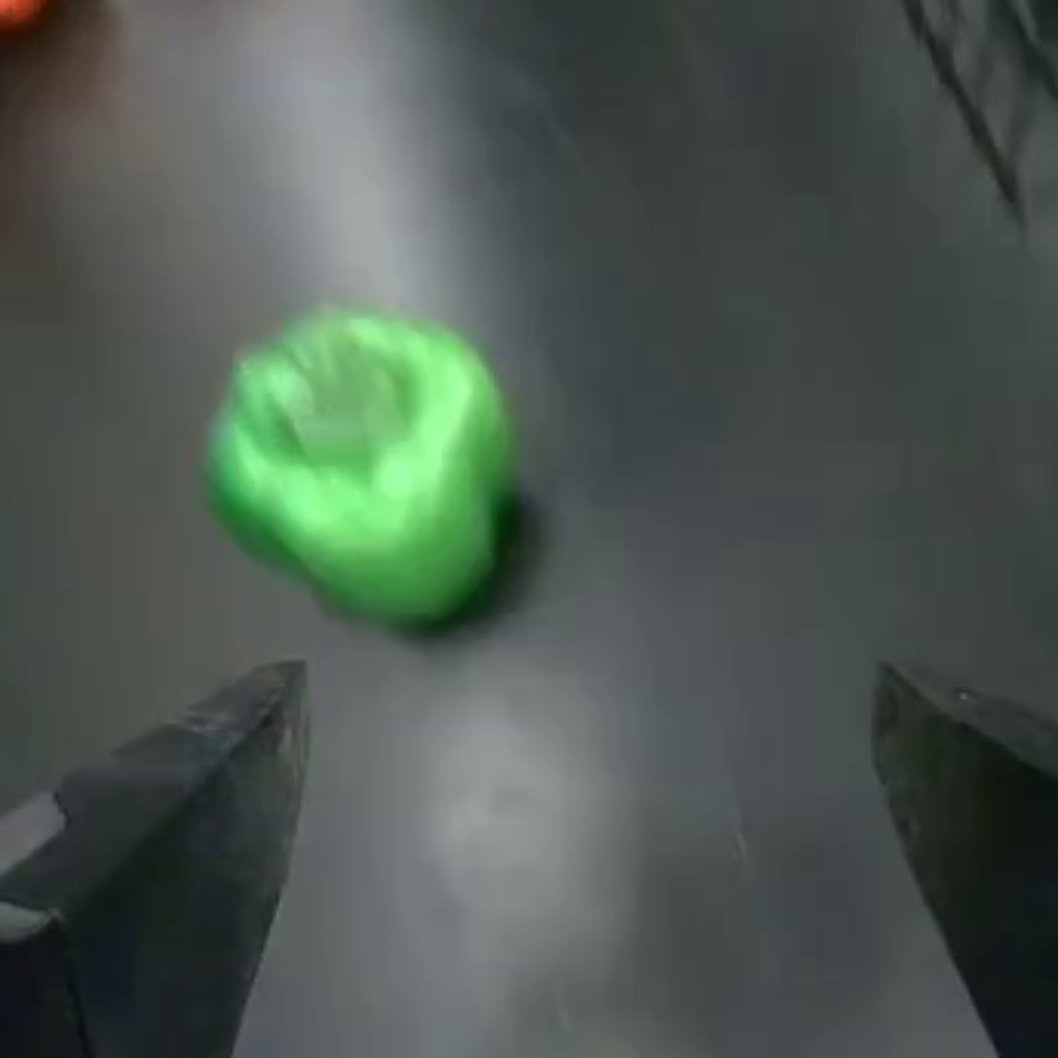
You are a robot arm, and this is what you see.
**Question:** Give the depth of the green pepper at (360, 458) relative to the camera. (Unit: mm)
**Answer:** about 233 mm

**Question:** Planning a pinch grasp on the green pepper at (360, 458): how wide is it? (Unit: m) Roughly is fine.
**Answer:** about 0.07 m

